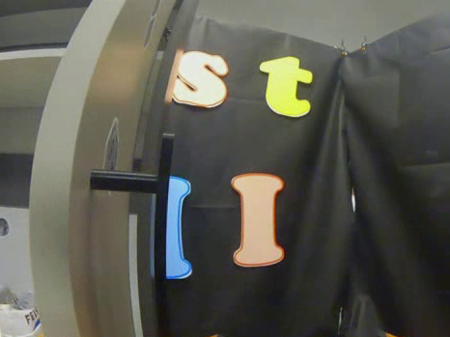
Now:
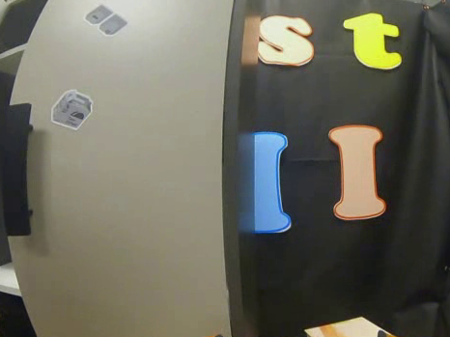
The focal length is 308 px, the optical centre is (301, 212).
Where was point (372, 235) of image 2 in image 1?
[270, 280]
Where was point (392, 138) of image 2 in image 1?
[292, 188]
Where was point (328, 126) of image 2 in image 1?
[232, 173]
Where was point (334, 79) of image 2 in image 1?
[242, 124]
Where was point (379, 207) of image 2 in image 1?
[278, 254]
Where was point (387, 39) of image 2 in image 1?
[300, 85]
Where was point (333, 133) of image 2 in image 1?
[236, 181]
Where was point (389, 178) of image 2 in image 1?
[288, 227]
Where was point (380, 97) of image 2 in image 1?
[285, 145]
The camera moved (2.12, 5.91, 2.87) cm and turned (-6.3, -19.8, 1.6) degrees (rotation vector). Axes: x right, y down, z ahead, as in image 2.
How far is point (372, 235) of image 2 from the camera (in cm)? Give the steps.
In image 1: (270, 280)
Lens distortion: too large to triangulate
Depth ≈ 95.6 cm
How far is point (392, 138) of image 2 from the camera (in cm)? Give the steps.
In image 1: (292, 188)
Lens distortion: too large to triangulate
Depth ≈ 95.4 cm
